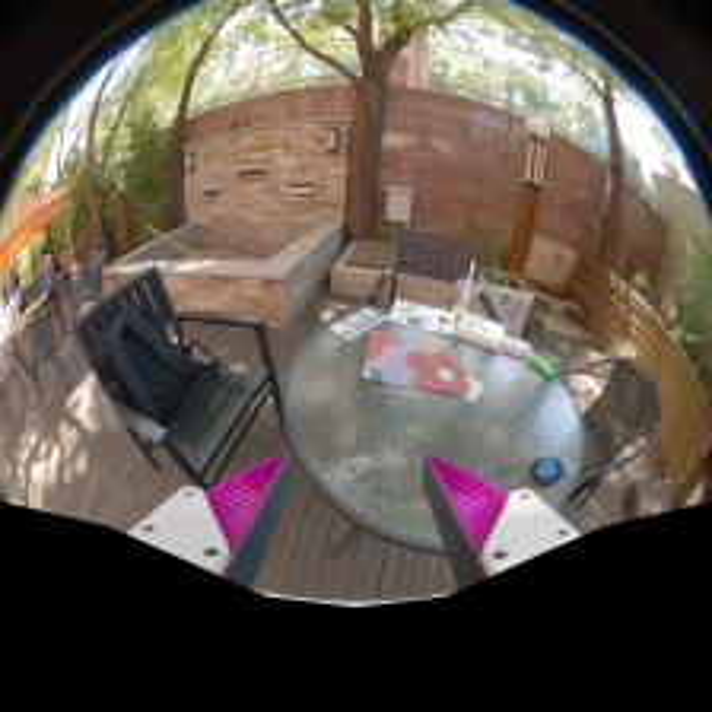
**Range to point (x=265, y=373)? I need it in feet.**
Point (x=265, y=373) sits 3 feet from the camera.

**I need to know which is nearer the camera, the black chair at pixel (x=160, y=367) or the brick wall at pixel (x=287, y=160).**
Checking the black chair at pixel (x=160, y=367) against the brick wall at pixel (x=287, y=160), the one with less depth is the black chair.

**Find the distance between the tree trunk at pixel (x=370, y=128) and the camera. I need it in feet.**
In camera coordinates, the tree trunk at pixel (x=370, y=128) has a depth of 8 feet.

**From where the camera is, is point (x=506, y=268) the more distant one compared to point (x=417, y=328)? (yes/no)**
Yes.

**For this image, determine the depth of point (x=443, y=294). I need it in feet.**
The range from the camera to point (x=443, y=294) is 8 feet.

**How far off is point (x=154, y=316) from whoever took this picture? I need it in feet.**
Point (x=154, y=316) is at a depth of 3 feet.

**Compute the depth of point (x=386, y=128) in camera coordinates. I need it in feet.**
By my estimate, point (x=386, y=128) is 8 feet from the camera.

